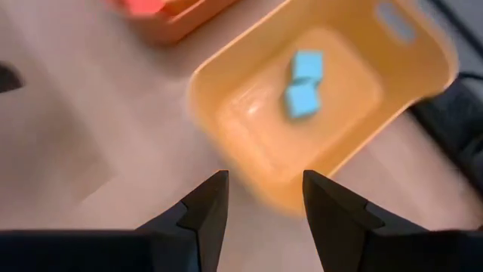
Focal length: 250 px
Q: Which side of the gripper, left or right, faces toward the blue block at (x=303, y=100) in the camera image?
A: right
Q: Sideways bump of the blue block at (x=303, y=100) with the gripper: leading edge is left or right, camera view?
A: right
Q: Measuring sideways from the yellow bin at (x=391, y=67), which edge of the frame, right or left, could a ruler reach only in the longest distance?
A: left
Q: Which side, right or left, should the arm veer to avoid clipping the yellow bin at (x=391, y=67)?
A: left
